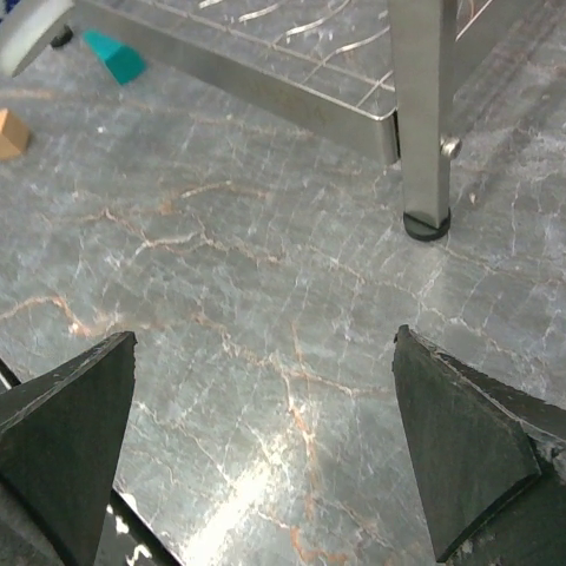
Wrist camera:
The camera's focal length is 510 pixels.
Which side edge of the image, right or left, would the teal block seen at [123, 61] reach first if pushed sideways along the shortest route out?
Left
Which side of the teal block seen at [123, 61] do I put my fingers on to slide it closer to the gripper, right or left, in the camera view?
Left
